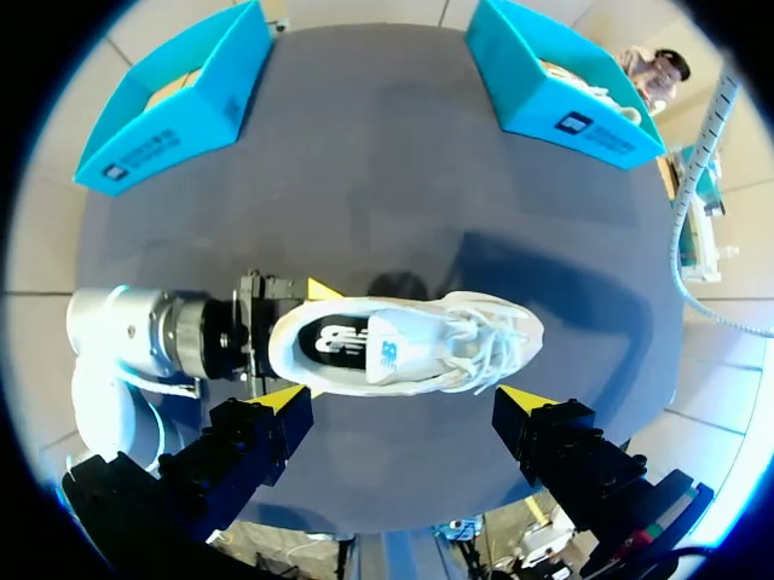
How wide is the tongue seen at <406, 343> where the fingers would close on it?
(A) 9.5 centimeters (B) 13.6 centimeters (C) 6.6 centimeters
C

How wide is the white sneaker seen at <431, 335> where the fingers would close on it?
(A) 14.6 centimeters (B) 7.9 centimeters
B

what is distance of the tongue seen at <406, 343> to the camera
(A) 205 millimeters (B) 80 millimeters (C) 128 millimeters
A

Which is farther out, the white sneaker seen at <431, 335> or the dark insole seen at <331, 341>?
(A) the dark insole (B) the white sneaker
A

